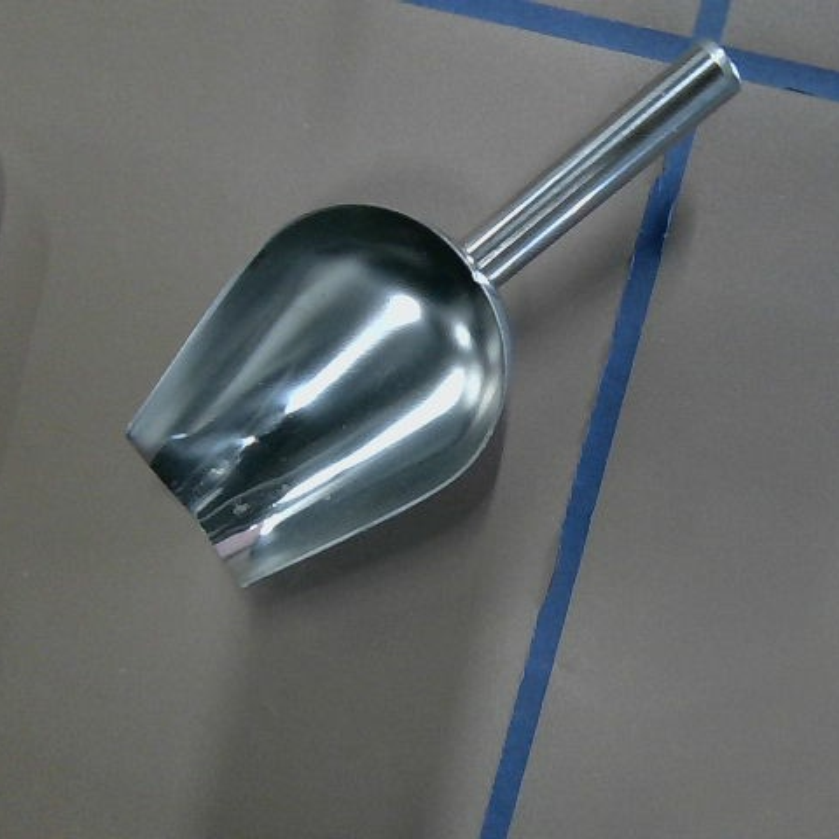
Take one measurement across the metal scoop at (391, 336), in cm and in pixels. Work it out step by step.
True size ≈ 23.2 cm
Edge pixels: (178, 499), (735, 74)
Apparent size = √((735 − 178)² + (499 − 74)²) = 701 px
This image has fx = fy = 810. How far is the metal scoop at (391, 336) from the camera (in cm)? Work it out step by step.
Depth = focal length × true size ÷ apparent size = 810 × 23.2 ÷ 701 = 26.8 cm
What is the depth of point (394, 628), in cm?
30.4
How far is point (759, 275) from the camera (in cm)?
28.8
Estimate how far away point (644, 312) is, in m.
0.29
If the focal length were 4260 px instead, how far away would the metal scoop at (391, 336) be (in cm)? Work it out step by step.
Depth = focal length × true size ÷ apparent size = 4260 × 23.2 ÷ 701 = 141.0 cm
